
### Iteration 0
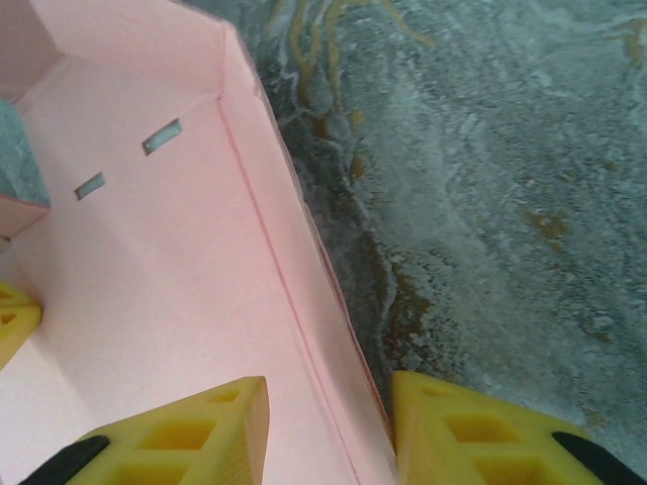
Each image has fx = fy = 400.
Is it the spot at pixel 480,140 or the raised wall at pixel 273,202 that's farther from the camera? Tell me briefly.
The raised wall at pixel 273,202 is the more distant one.

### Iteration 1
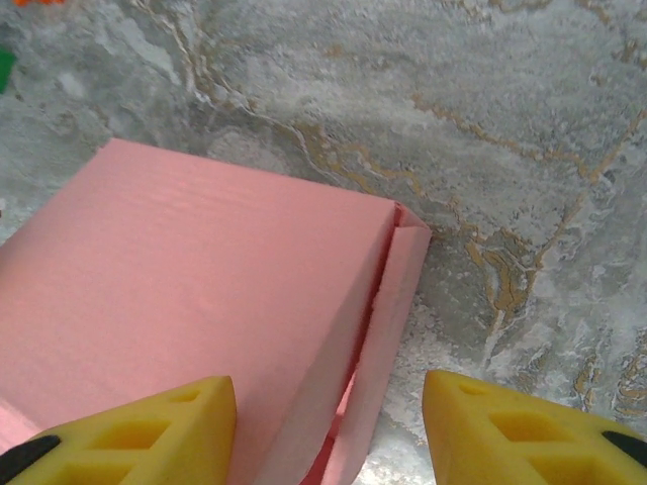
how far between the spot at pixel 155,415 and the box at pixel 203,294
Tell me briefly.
About 54 millimetres.
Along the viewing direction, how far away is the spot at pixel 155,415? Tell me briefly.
72 millimetres, roughly.

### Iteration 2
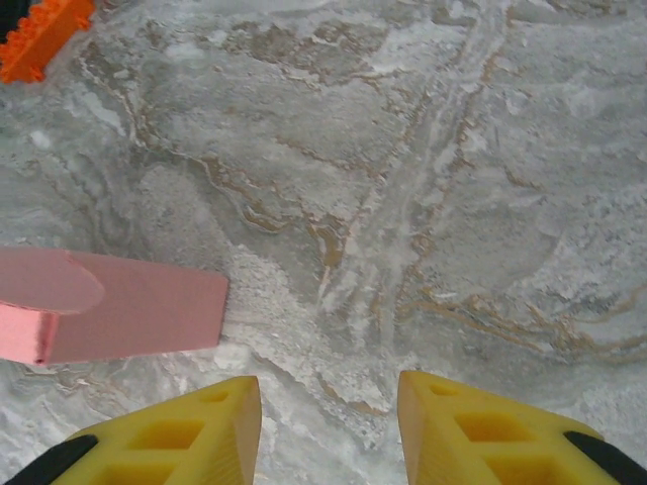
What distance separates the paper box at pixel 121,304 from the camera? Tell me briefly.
The depth is 164 millimetres.
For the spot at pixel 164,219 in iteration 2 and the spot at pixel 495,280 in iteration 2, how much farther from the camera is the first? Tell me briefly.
Something like 84 millimetres.
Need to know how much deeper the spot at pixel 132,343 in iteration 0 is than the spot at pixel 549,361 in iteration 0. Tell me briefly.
Just about 66 millimetres.
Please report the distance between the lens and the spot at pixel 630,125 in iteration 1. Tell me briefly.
130 millimetres, roughly.
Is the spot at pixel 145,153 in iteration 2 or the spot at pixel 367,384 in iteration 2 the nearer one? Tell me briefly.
The spot at pixel 367,384 in iteration 2 sits closer.
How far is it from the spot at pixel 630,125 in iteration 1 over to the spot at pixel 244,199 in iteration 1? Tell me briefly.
The distance is about 133 millimetres.
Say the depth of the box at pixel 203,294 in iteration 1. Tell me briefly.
That's 123 millimetres.
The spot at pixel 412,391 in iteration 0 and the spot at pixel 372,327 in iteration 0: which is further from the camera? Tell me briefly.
Farther: the spot at pixel 372,327 in iteration 0
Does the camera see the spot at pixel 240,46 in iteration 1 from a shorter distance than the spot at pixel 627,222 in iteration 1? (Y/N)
N
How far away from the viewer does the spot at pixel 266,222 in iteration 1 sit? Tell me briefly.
The depth is 132 millimetres.
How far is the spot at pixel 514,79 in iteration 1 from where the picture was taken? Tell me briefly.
About 146 millimetres.
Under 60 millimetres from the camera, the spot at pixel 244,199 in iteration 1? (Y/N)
N
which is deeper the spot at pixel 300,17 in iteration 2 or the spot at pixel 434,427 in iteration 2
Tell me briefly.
It's the spot at pixel 300,17 in iteration 2.
